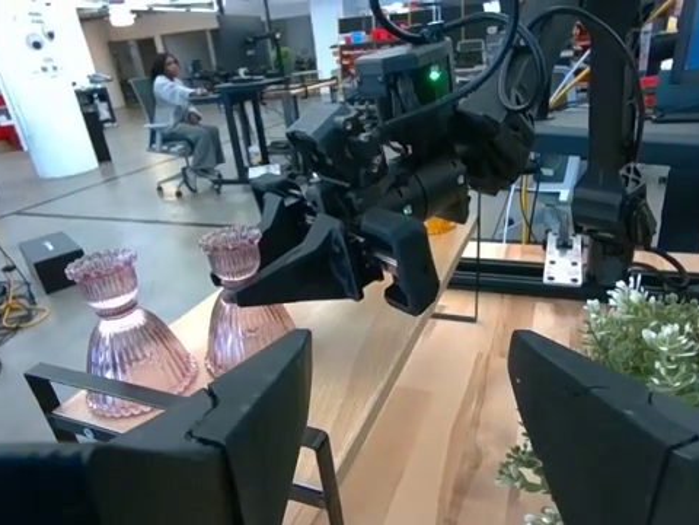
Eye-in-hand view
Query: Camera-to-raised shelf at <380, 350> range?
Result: 0.3 meters
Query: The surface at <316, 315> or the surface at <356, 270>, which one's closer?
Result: the surface at <356, 270>
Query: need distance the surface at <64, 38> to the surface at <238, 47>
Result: 2.4 meters
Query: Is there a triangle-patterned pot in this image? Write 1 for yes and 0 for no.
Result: 0
